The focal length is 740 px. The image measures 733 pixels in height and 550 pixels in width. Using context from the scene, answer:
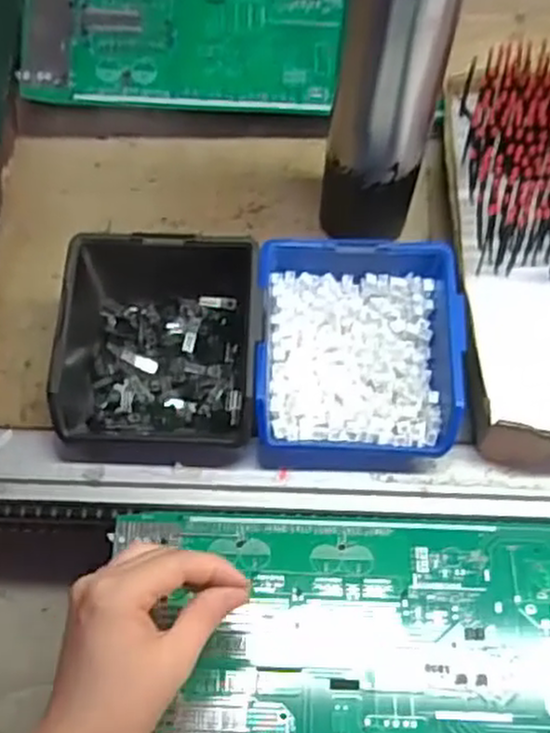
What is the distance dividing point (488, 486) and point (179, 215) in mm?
296

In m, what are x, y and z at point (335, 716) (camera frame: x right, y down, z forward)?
(0.033, 0.187, 0.372)

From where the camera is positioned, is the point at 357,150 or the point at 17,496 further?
the point at 357,150

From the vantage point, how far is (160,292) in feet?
1.672

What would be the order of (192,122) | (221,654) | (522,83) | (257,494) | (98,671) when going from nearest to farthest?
(98,671), (221,654), (257,494), (522,83), (192,122)

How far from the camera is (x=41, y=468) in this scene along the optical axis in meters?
0.448

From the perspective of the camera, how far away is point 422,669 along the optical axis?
1.273ft

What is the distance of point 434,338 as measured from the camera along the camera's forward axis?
0.472m

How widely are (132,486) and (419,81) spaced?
0.285 meters

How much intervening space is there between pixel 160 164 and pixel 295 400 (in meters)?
0.237

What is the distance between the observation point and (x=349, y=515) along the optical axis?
1.459 ft

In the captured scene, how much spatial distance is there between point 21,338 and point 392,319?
0.249m

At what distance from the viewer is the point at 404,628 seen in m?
0.402

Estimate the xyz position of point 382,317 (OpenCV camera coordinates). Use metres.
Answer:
(0.068, -0.029, 0.490)

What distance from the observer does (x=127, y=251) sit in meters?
0.510

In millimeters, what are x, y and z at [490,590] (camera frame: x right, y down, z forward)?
(125, 129, 415)

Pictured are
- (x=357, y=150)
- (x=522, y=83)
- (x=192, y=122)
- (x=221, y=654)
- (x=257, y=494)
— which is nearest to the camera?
(x=221, y=654)

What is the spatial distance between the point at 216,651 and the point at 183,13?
45.7 cm

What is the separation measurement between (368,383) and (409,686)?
0.185m

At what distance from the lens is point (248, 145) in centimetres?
59.2

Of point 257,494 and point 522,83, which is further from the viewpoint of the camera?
point 522,83

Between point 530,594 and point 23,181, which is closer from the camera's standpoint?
point 530,594

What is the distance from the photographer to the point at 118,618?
0.309 m
